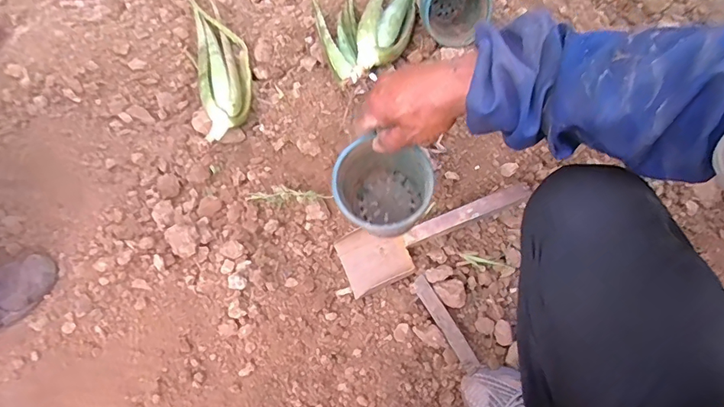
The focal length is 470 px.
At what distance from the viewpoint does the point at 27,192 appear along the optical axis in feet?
2.738

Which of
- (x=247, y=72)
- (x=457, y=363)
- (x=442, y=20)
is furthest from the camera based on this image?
(x=247, y=72)

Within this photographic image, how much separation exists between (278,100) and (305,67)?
70 mm

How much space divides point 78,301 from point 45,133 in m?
0.267

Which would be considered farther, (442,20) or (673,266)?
(442,20)

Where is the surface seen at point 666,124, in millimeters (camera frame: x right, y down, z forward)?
(228, -59, 326)

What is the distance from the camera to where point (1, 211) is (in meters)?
0.851

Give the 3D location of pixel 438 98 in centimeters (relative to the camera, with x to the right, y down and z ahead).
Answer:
(6.9, -9.1, 41.0)

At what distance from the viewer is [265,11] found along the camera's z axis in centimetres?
89.1

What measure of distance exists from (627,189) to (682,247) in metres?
0.067

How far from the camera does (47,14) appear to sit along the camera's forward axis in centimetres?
94.1

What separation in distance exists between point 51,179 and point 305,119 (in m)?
0.410

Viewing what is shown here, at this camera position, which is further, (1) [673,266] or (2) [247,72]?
(2) [247,72]

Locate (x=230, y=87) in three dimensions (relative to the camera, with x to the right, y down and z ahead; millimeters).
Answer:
(-203, -182, 791)

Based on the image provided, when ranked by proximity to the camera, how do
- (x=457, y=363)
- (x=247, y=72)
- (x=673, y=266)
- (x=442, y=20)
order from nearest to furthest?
(x=673, y=266), (x=457, y=363), (x=442, y=20), (x=247, y=72)

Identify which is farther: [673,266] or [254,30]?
[254,30]

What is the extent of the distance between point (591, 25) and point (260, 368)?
70.4 centimetres

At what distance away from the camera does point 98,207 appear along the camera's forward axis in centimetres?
76.4

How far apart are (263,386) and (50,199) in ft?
1.487

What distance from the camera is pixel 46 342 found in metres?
0.747

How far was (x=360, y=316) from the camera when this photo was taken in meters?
0.678

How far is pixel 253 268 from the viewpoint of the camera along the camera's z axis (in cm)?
70.9

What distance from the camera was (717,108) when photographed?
1.005ft
